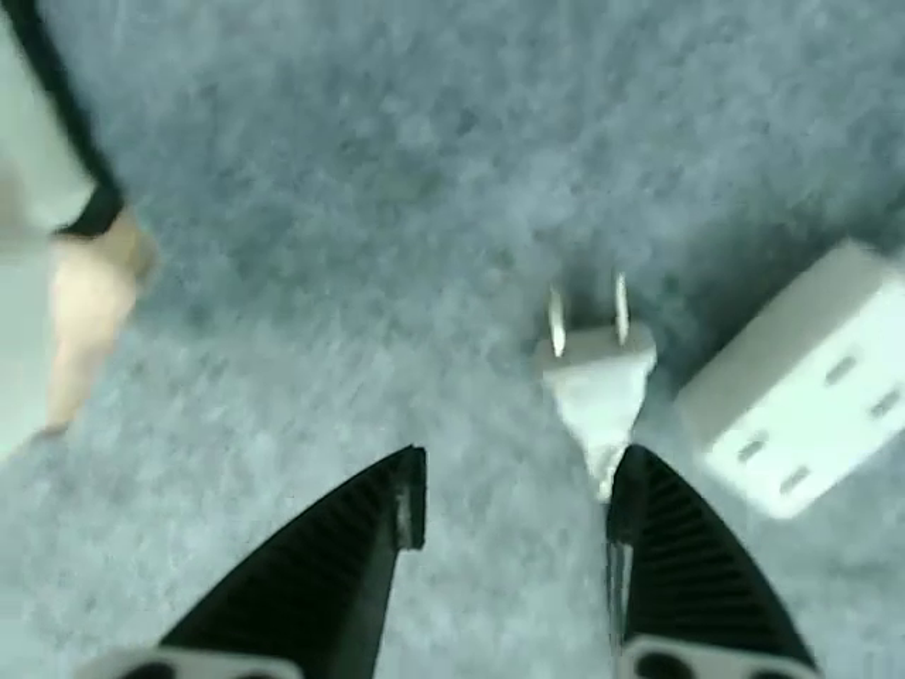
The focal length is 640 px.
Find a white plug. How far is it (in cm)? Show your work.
Pixel: (593, 372)
Endpoints: (554, 406), (656, 356)
Span in the image = sqrt((656 - 554)**2 + (406 - 356)**2) = 114 px
Physical span ~ 2.5 cm
Distance = focal length * physical span / span in the image = 640 * 2.5 / 114 = 14.0 cm
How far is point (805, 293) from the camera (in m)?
0.130
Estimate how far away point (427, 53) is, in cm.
11.8
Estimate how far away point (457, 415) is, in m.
0.150
